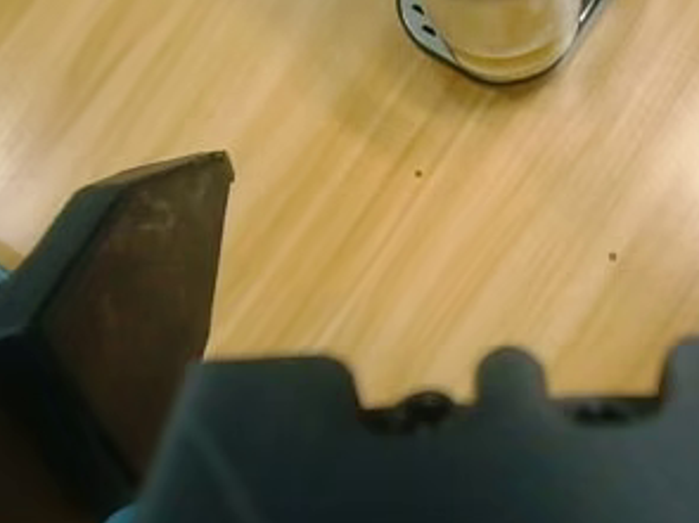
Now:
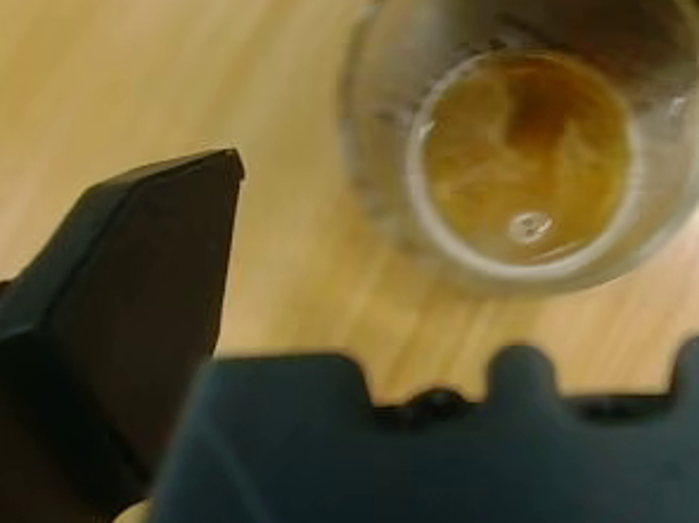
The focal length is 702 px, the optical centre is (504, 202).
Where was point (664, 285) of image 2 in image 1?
[603, 105]
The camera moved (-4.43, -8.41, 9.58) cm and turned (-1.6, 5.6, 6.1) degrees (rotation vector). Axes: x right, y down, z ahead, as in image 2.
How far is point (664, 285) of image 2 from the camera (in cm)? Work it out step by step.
Same point in image 1: (603, 105)
Lens distortion: small
Without the rotation = (603, 105) rotated by (1.6, -5.6, -6.1) degrees = (522, 80)
Shift in y = 80 - 285 = -205 px
Pixels from centre = 80 - 202 = -122 px
Depth = (focal length · move down - pixels from centre · move ahead) / shift = (702 · (-8.41) - (-122) · 9.58) / (-205) = (-5903.82 - (-1168.76)) / (-205) = -4735.06 / (-205) = 23.1 cm
